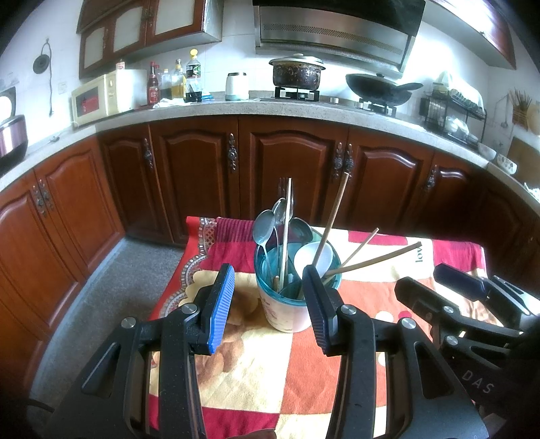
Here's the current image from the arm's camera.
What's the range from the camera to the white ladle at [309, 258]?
25.6 centimeters

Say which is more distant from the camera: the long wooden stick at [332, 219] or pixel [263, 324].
pixel [263, 324]

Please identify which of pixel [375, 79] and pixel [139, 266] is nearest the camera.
pixel [375, 79]

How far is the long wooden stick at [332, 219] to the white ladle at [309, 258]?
6.6 centimeters

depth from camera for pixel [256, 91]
106.4 centimeters

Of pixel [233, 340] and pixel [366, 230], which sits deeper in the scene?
pixel [366, 230]

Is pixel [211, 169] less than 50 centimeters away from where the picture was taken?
no

